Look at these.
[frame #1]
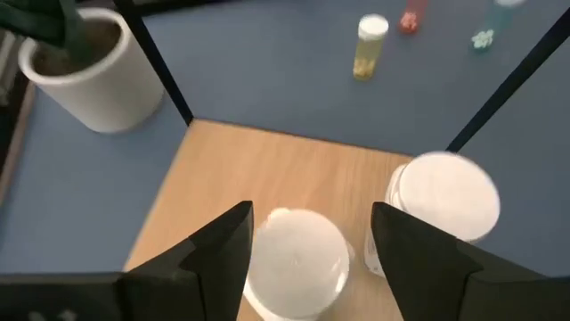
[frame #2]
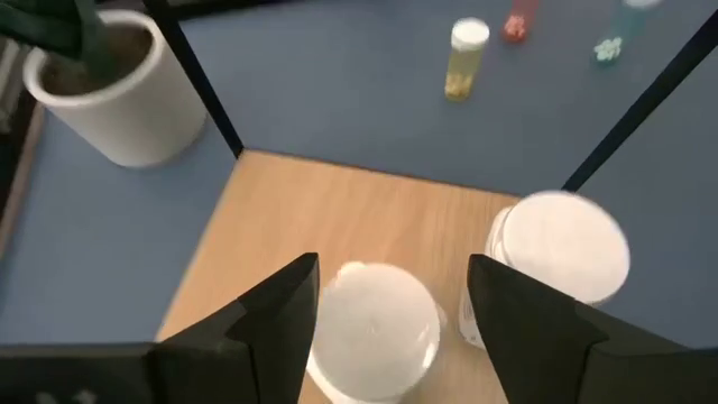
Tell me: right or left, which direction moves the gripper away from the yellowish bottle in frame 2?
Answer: left
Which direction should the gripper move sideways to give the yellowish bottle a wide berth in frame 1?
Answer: left
